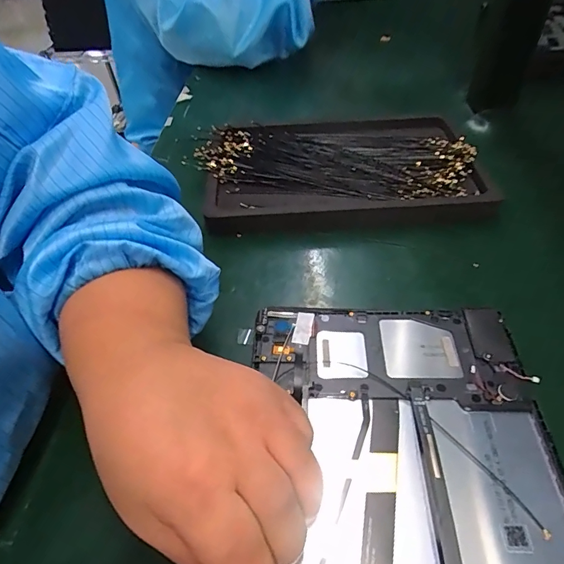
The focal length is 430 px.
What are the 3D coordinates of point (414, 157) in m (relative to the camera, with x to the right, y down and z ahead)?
(0.117, -0.110, 0.377)

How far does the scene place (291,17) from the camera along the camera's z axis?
0.550 m

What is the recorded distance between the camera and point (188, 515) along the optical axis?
0.146 metres

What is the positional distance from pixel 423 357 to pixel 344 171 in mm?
203

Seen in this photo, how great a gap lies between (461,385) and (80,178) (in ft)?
0.735

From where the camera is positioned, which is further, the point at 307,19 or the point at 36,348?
the point at 307,19

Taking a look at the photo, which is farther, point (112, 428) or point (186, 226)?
point (186, 226)

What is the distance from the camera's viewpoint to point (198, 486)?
148 millimetres

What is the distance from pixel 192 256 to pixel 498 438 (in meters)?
0.180

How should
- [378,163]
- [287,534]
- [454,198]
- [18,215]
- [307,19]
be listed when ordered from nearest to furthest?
[287,534], [18,215], [454,198], [378,163], [307,19]

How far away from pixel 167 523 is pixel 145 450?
0.026 m

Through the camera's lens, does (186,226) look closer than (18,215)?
No

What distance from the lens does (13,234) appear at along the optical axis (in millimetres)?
214

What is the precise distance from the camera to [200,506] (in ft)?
0.480

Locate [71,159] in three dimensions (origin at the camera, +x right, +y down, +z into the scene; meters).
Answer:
(-0.107, -0.062, 0.216)

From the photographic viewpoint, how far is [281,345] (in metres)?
0.253

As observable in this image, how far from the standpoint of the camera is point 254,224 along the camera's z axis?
1.172 feet

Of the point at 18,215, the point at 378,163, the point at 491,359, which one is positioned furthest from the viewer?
the point at 378,163

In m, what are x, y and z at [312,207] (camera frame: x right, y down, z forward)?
(0.026, -0.062, 0.352)

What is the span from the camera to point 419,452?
0.670 ft

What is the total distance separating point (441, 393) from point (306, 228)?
17.5cm

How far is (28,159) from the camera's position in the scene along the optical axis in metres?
0.209

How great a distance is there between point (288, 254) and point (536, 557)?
236 millimetres
